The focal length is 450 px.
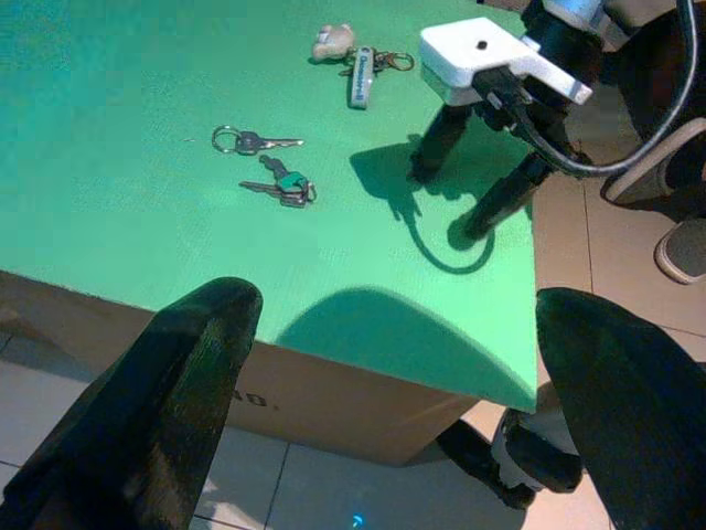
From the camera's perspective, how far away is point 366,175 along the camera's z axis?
1.167ft

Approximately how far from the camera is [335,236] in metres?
0.322

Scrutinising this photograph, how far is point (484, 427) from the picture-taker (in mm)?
777

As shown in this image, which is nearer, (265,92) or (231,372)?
(231,372)

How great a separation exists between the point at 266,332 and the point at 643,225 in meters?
1.080

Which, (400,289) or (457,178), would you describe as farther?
(457,178)

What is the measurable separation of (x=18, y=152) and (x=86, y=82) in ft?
0.289

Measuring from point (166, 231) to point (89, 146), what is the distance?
102 mm

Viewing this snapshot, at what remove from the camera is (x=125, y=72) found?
38.5 centimetres

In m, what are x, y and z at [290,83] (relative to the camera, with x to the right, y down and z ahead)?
(-0.060, -0.166, 0.402)

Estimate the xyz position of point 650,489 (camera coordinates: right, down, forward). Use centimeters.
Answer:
(4.3, 3.2, 6.6)

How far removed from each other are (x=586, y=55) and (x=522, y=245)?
13.6cm

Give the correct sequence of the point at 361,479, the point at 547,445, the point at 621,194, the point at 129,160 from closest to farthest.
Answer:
the point at 129,160
the point at 547,445
the point at 361,479
the point at 621,194

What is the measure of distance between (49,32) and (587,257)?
3.321 feet

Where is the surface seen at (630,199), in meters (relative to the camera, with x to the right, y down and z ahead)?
(0.667, -0.169, 1.088)

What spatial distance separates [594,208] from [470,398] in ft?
3.126

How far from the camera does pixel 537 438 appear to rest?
0.463m

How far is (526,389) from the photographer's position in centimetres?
28.3

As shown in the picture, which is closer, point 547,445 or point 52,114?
point 52,114

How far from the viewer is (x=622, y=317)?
8.0 cm

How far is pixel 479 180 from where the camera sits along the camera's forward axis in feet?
1.203

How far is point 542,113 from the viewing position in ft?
0.873

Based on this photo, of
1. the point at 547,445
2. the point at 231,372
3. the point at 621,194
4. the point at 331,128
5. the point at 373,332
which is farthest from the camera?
the point at 621,194
